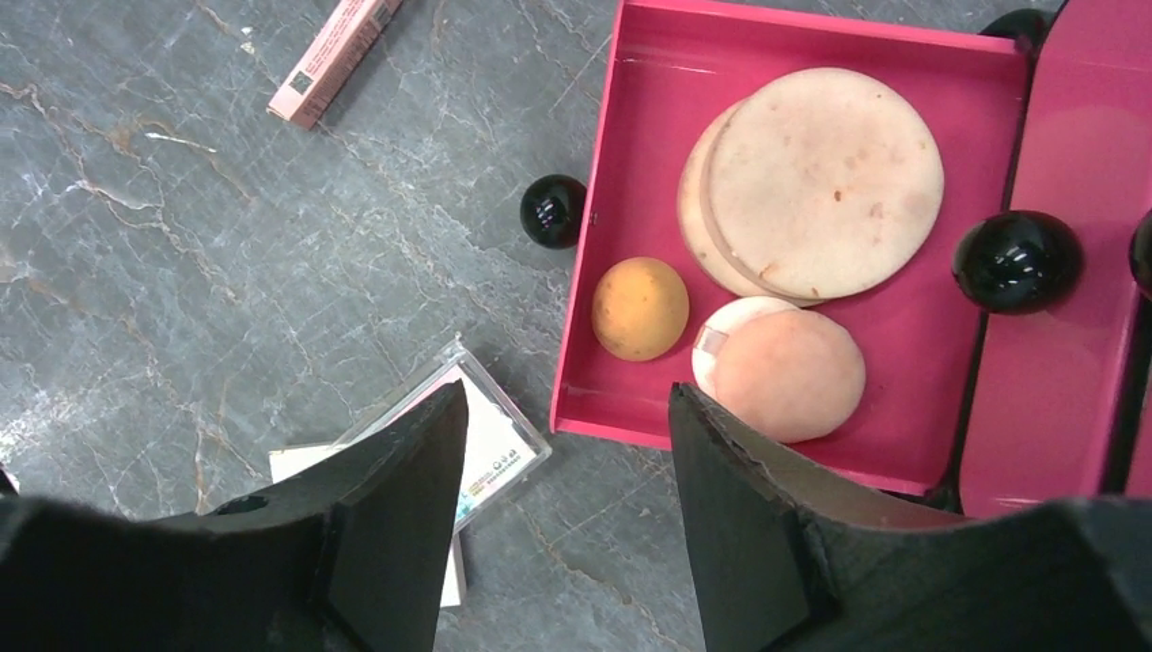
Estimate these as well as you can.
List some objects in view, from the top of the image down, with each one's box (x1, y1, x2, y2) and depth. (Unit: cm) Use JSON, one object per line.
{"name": "pink box", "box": [268, 0, 402, 129], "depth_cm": 24.3}
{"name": "pink box", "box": [550, 0, 1152, 516], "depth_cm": 16.8}
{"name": "pink rectangular box", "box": [550, 0, 1028, 494], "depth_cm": 25.4}
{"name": "pink rectangular box", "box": [959, 0, 1152, 515], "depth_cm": 16.6}
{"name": "beige round disc", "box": [702, 68, 944, 299], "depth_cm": 22.4}
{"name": "beige round disc", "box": [678, 102, 821, 307], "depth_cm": 24.2}
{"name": "black ball", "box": [520, 174, 587, 249], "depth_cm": 23.1}
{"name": "black ball", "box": [952, 211, 1083, 314], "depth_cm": 16.3}
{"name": "beige round disc", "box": [691, 296, 799, 398], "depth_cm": 24.0}
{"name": "beige round disc", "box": [713, 310, 865, 443], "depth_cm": 22.9}
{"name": "clear plastic case", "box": [330, 334, 552, 531], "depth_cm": 24.3}

